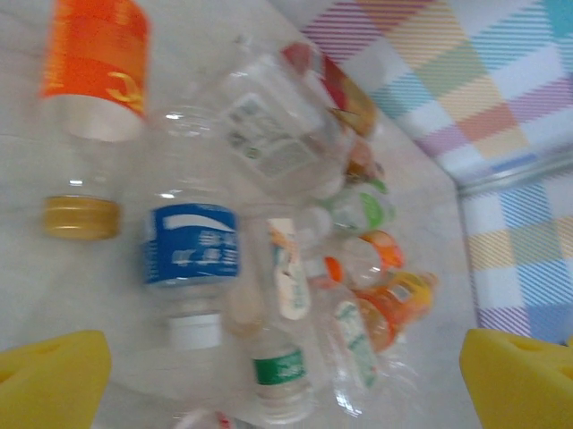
If the blue-label bottle at (192,246) were knocked directly away from the orange-label bottle at (94,63), would it slide toward the left or right edge of the picture?

Right

If you cropped inward from the left edge of this photo, which would be cut off first, the green-label bottle at (282,370) or the blue-label bottle at (192,246)?

The blue-label bottle

Compared with the green-label bottle at (282,370), which side edge of the frame is the loose yellow cap at (83,217) farther from, right or left?

Right

If the gripper ignored the item closer to the image's bottom edge, which of the blue-label bottle at (192,246) or the green-label bottle at (282,370) would it pick?

The blue-label bottle

If the loose yellow cap at (83,217) and the blue-label bottle at (192,246) were moved into a crowded drawer, which would need the larger clear patch, the loose yellow cap at (83,217) or the blue-label bottle at (192,246)?

The blue-label bottle

